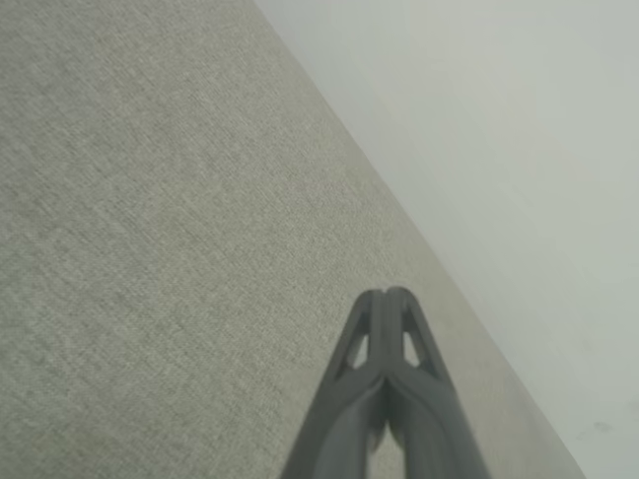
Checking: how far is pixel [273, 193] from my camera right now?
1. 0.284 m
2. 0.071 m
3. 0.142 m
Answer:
1
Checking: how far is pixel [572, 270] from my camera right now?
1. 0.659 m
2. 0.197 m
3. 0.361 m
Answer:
1
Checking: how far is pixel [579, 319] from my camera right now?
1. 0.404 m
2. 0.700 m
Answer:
2
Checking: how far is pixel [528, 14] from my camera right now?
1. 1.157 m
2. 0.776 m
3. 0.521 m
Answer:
3
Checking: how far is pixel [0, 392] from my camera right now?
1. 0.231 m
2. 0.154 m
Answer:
2
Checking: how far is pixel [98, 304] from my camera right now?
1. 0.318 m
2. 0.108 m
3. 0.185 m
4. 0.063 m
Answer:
3
